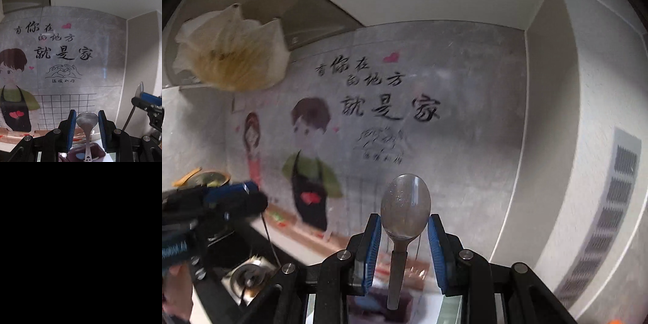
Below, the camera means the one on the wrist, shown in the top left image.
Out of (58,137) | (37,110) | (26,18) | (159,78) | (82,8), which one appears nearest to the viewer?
(58,137)

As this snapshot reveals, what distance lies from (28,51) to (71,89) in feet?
0.79

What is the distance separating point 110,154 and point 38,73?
524 millimetres

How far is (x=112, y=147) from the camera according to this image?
61 mm

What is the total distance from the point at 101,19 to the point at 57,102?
0.41m

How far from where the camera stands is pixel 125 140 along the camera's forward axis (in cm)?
5.9

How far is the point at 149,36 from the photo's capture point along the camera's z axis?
0.28 meters

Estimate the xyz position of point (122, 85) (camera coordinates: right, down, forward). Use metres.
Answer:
(0.211, 0.021, 0.468)

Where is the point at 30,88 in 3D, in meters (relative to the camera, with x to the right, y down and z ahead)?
(-0.212, 0.030, 0.371)

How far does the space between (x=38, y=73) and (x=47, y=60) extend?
0.06 metres

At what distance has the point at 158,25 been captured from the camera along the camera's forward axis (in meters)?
0.23

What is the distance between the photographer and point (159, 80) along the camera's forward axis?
272 millimetres

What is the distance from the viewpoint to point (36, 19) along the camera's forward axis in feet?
1.01

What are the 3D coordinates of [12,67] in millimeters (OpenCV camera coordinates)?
(-285, -59, 332)

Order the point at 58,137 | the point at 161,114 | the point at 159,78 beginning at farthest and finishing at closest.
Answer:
the point at 159,78
the point at 161,114
the point at 58,137

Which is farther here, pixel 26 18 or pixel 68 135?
pixel 26 18

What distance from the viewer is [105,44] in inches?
15.69

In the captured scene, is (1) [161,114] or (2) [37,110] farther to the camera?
(2) [37,110]

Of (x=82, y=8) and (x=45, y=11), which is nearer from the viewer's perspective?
(x=45, y=11)

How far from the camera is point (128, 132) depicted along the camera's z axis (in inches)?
15.57

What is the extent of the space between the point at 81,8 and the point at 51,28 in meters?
0.15

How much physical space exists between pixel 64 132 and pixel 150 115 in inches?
5.39

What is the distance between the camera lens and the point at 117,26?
38.9cm
